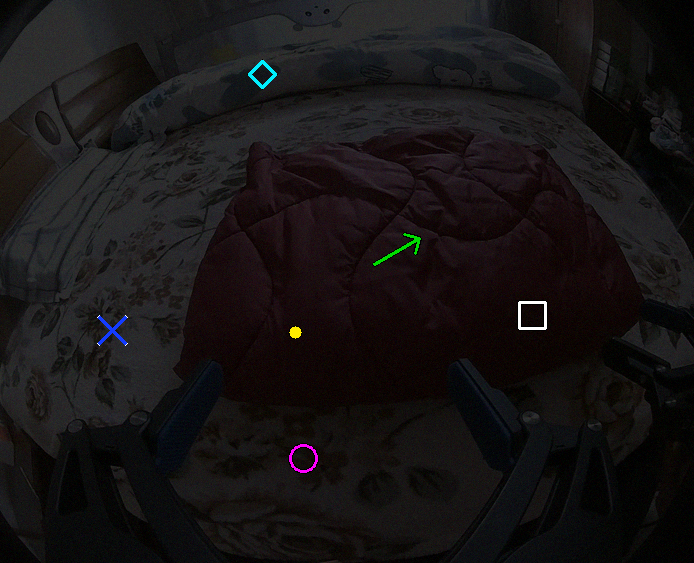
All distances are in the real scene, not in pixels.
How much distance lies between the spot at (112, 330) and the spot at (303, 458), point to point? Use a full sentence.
The actual distance between the spot at (112, 330) and the spot at (303, 458) is close to 342 mm.
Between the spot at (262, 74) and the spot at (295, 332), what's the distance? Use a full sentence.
The estimated distance from the spot at (295, 332) to the spot at (262, 74) is 871 mm.
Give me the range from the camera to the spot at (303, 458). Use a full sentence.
Relative to the camera, the spot at (303, 458) sits at a depth of 191 mm.
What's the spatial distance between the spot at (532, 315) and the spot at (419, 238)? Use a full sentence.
Measured in 3D, the distance from the spot at (532, 315) to the spot at (419, 238) is 106 mm.
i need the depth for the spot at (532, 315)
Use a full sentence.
The distance from the camera to the spot at (532, 315) is 155 mm.
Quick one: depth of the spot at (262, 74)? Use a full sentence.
The spot at (262, 74) lies at roughly 642 mm from the camera.
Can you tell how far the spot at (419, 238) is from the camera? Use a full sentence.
In camera coordinates, the spot at (419, 238) has a depth of 192 mm.
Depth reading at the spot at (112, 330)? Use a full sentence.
In camera coordinates, the spot at (112, 330) has a depth of 301 mm.
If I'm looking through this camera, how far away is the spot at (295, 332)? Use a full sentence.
The range from the camera to the spot at (295, 332) is 171 mm.
